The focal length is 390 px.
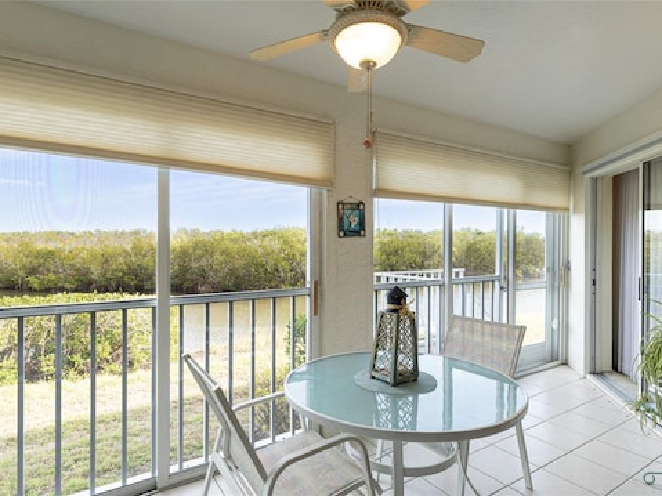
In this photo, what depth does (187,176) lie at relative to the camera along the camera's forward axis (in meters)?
2.21

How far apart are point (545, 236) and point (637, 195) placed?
3.01 feet

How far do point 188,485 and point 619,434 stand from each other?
2871 millimetres

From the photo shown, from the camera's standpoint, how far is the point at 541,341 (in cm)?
412

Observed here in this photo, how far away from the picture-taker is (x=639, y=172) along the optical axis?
3.19 metres

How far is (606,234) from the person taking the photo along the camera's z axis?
3.81m

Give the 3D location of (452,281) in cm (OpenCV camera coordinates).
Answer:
(108, 29, 344)

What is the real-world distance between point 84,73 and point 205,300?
1283 millimetres

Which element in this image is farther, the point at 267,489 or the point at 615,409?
the point at 615,409

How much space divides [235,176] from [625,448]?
3.02m

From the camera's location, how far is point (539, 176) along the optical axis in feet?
12.3

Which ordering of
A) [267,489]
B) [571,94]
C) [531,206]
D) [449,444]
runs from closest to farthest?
1. [267,489]
2. [449,444]
3. [571,94]
4. [531,206]

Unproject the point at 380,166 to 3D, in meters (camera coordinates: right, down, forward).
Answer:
(0.36, -0.59, 2.80)

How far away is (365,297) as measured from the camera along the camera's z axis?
2.76 metres

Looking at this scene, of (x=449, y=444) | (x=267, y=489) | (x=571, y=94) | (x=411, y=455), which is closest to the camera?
(x=267, y=489)

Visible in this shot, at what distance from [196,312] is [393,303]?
1.24 m

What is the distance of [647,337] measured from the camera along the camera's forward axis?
2745mm

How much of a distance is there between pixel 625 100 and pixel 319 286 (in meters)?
2.74

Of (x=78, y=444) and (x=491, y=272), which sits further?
(x=491, y=272)

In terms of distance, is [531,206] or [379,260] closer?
[379,260]

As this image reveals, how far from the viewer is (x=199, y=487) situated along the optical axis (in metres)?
2.20

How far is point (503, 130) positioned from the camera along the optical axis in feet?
11.7

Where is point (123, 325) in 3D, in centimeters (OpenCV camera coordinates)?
(-112, 42, 212)
